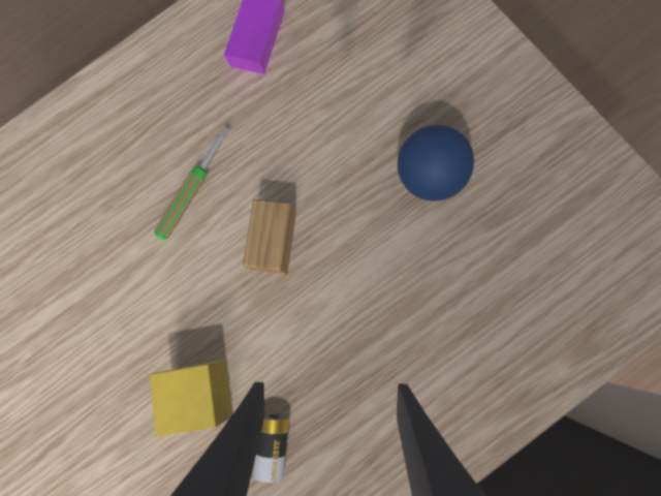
**Question:** find the forward offset of the block at (x=190, y=398) from the fingertips along the approach axis
I need it in mm. Digits only.
**Answer:** 223

**Question:** Which way is the block at (x=190, y=398), left or right of the gripper jaws?
**Answer:** left

**Question:** Where is the ball at (x=435, y=162) left-right relative to the gripper fingers, and how far (mm)?
**Answer:** 83 right

